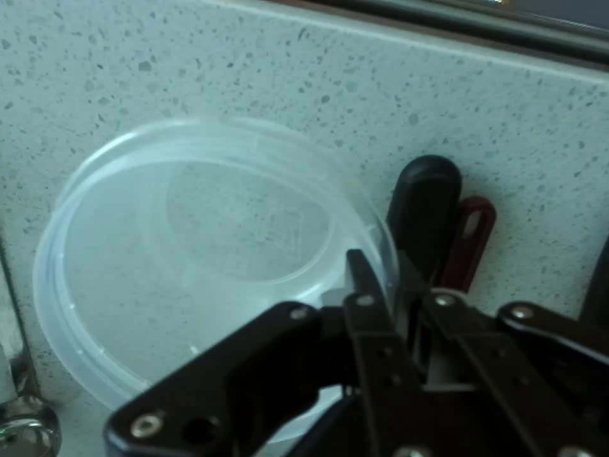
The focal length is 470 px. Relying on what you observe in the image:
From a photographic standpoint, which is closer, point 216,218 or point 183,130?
point 183,130

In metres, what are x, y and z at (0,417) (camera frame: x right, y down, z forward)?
(-0.186, 0.116, 0.279)

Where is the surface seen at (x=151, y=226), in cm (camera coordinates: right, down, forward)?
(-7.8, -0.1, 23.5)

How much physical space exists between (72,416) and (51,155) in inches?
7.42

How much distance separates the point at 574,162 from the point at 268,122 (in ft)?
0.469

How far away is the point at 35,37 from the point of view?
186mm

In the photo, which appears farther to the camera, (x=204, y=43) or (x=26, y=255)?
(x=26, y=255)

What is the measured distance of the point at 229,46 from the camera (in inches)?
7.45

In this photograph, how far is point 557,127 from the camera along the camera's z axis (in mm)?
211

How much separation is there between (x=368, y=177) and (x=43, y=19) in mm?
151

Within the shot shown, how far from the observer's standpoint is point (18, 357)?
27.6 centimetres

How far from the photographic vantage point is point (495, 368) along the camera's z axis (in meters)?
0.093

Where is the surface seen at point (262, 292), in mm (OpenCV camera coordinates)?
(-23, 35, 256)

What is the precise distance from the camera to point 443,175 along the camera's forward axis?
0.204 meters

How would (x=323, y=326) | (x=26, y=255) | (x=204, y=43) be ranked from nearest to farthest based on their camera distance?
1. (x=323, y=326)
2. (x=204, y=43)
3. (x=26, y=255)

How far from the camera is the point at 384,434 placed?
7.3 centimetres

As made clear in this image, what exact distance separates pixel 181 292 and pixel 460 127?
0.166 m

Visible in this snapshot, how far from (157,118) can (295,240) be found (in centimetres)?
8.9

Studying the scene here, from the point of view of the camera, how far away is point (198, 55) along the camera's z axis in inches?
7.52

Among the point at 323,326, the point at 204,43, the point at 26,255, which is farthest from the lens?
the point at 26,255

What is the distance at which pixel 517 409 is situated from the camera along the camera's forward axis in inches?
3.17

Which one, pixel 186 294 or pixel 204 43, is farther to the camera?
pixel 186 294

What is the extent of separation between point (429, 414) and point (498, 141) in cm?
16.7
